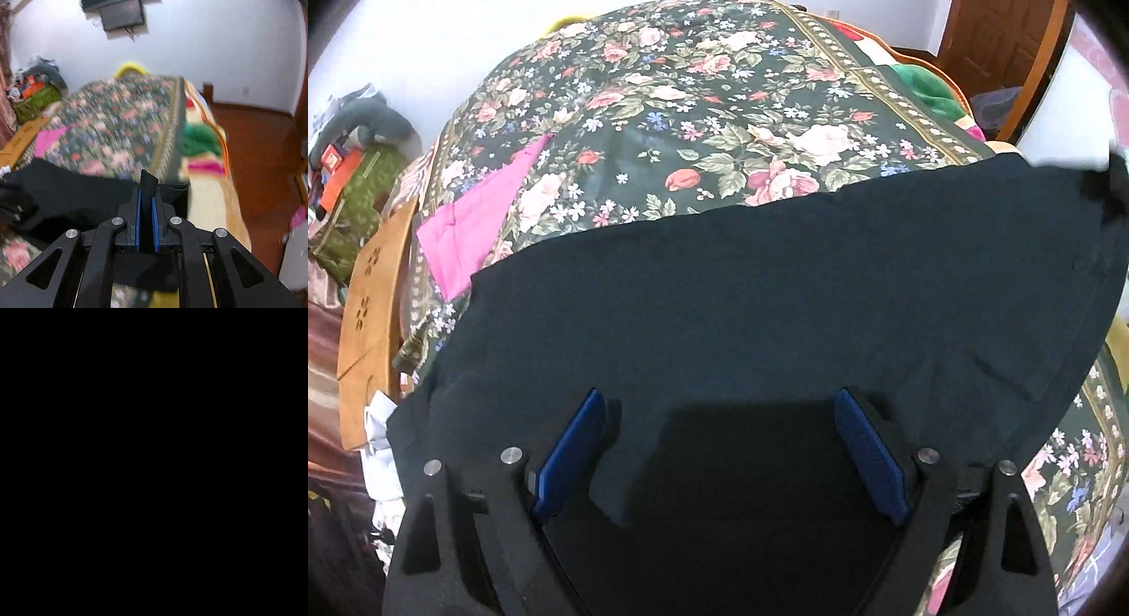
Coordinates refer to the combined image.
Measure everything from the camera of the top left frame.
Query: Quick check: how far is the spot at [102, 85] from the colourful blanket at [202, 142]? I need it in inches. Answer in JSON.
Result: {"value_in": 26.5}
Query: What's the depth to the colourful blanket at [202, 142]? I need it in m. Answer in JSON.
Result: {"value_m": 0.354}
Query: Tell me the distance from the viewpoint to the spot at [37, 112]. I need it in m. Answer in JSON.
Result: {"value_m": 1.250}
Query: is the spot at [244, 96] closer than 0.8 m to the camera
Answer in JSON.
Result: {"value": false}
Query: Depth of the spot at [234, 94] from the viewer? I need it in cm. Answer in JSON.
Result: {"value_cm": 139.3}
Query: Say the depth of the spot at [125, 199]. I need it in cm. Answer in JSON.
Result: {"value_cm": 19.9}
